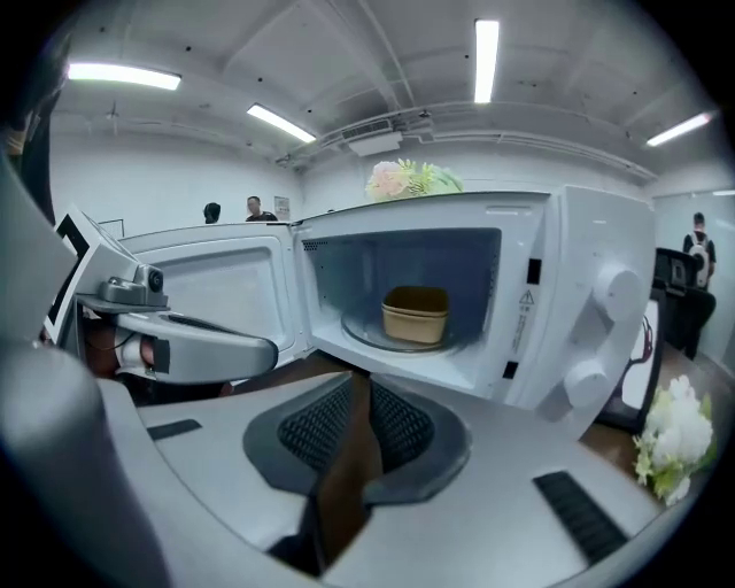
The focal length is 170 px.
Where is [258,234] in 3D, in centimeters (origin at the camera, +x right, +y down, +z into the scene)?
(-16.0, -8.2, 22.9)

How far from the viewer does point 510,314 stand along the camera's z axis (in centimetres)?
13.8

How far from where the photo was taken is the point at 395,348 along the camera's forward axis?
10.31 inches

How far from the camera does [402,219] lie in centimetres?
17.4

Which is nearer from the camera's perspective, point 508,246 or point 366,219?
point 508,246

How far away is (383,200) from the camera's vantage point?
0.243 metres

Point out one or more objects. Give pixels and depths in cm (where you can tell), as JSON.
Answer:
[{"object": "warning-triangle sticker", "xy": [525, 300], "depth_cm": 12.6}, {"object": "microwave", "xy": [579, 229]}]

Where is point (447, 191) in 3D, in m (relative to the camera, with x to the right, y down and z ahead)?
(0.118, -0.144, 0.220)

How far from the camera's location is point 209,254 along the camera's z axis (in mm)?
185

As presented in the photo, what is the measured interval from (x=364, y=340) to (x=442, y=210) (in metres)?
0.228

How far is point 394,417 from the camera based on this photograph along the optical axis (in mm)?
81

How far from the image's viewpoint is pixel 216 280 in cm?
20.0

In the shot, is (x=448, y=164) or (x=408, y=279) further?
(x=448, y=164)

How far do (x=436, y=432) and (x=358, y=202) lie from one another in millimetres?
3912

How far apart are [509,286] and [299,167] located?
5051mm

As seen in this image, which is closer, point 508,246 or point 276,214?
point 508,246

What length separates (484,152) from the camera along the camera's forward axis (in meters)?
2.179

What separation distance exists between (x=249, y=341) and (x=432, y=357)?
0.239 m
